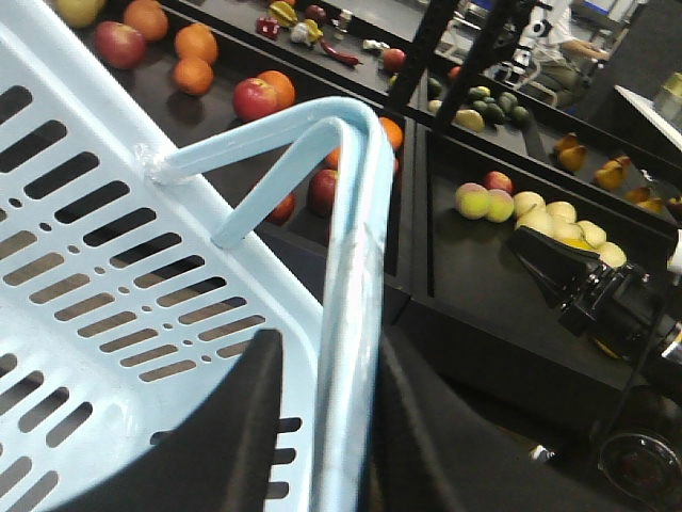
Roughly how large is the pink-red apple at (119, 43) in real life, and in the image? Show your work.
Actual size ≈ 8.1 cm
Edges: (114, 66), (124, 25)
Size in the image = √((124 − 114)² + (66 − 25)²) = 42 px
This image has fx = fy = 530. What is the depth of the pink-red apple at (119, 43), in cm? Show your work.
Depth = focal length × actual size ÷ size in the image = 530 × 8.1 ÷ 42 = 102.2 cm
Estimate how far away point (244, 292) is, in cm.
26.2
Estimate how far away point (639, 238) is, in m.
1.356
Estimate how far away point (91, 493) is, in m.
0.070
